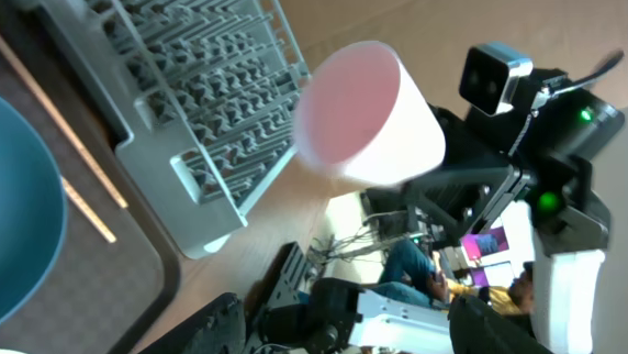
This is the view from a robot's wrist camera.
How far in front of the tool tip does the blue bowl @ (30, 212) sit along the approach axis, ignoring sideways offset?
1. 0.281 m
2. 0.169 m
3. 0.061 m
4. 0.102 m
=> 2. 0.169 m
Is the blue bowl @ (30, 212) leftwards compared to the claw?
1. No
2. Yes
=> 2. Yes
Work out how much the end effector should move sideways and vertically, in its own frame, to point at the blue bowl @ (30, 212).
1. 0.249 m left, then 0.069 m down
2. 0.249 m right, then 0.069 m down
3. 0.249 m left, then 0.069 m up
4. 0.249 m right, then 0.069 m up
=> 1. 0.249 m left, then 0.069 m down
